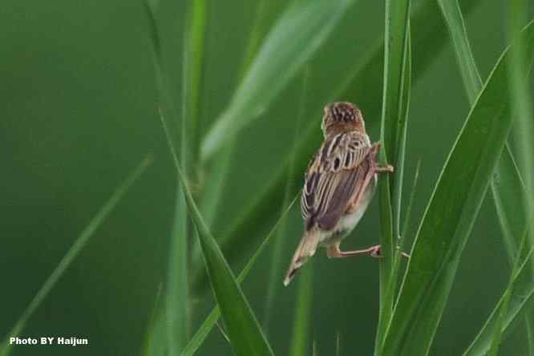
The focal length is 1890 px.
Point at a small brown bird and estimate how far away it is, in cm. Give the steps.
Position in the image: (337, 186)
Edge pixels: (287, 284), (354, 106)
Apparent span = sqrt((354 - 287)^2 + (284 - 106)^2) = 190 px
Physical span: about 9.8 cm
Depth = focal length * physical span / apparent span = 1890 * 9.8 / 190 = 97.5 cm
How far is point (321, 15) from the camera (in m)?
0.900
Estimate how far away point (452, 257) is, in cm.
83.2
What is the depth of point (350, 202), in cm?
96.3
